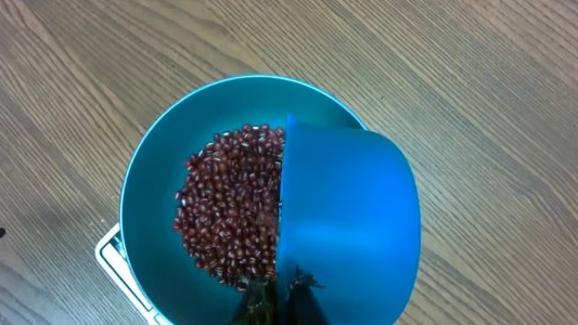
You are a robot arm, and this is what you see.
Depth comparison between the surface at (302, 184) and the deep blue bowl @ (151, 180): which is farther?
deep blue bowl @ (151, 180)

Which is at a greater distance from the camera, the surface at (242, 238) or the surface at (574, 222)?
surface at (574, 222)

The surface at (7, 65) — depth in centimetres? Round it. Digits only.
33

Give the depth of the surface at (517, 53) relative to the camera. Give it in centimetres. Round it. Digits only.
32

